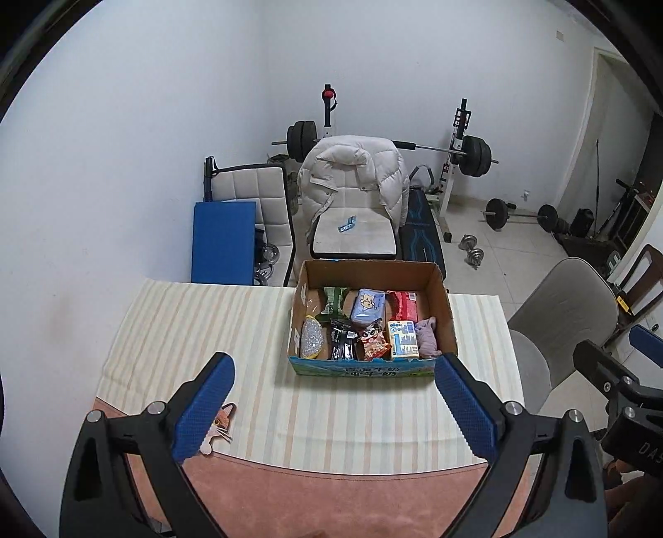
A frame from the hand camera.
* **estimated 3D distance, the spot at (x=463, y=279) to the puffer jacket seen at (x=388, y=171):** 0.903 m.
* **pink mat in view:** Yes.
* **the blue tissue pack seen at (x=367, y=305) z distance from camera:** 0.601 m.
* **distance camera to the spot at (x=412, y=192):** 1.904 m.
* **open cardboard box position in the image:** (x=450, y=327)
